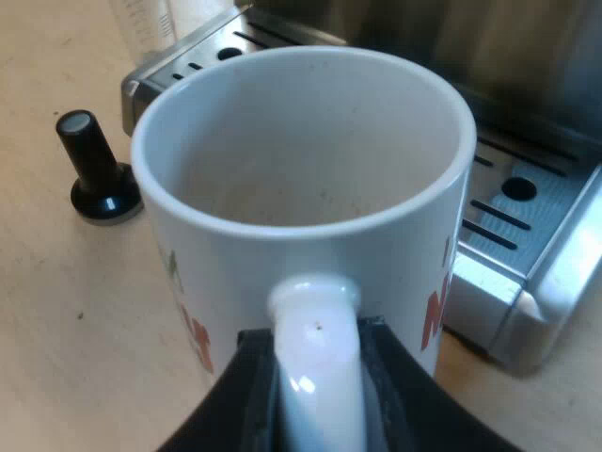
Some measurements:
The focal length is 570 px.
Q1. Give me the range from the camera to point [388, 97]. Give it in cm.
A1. 16.4

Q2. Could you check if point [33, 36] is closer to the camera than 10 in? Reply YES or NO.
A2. NO

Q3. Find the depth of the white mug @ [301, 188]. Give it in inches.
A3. 7.5

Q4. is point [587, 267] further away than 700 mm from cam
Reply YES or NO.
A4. NO

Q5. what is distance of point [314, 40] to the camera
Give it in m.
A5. 0.415

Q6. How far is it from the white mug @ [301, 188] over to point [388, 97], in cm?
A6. 4.4

